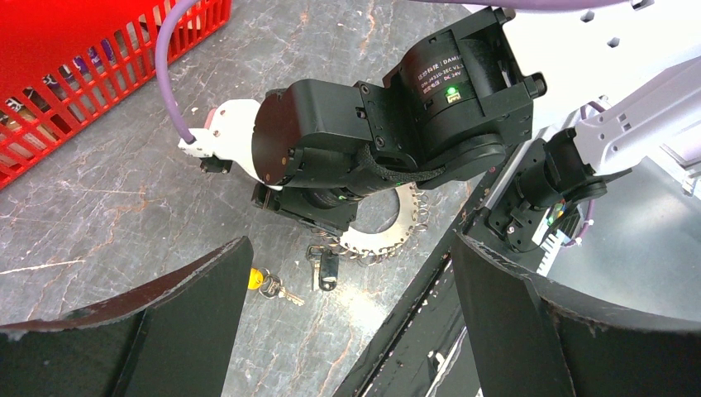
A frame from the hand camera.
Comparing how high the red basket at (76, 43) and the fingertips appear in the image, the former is higher.
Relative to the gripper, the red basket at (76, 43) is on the left.
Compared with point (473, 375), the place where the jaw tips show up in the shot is higher.
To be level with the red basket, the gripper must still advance 22.4 cm.
